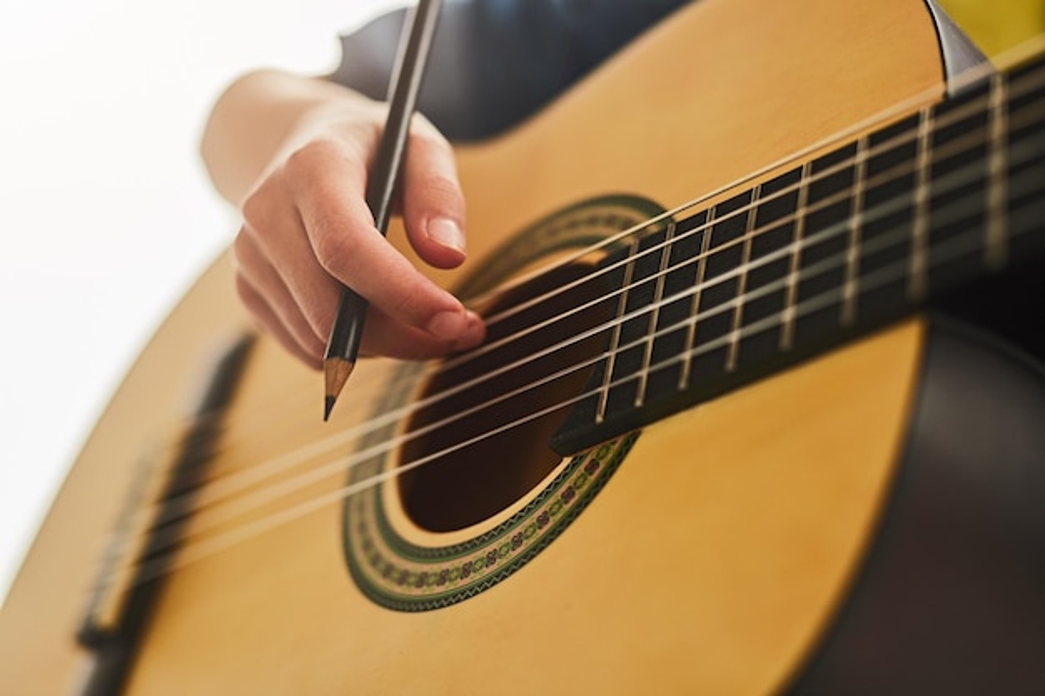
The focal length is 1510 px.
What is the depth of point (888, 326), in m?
0.420
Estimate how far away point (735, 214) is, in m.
0.482
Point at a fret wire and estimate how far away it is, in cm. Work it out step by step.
Pixel: (997, 176)
Edge pixels: (995, 267), (997, 74)
Span in the image = sqrt((997 - 995)^2 + (267 - 74)^2) = 193 px
Actual span ≈ 5.3 cm
Distance = focal length * actual span / span in the image = 1510 * 5.3 / 193 = 41.5 cm
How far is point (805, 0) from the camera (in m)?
0.554
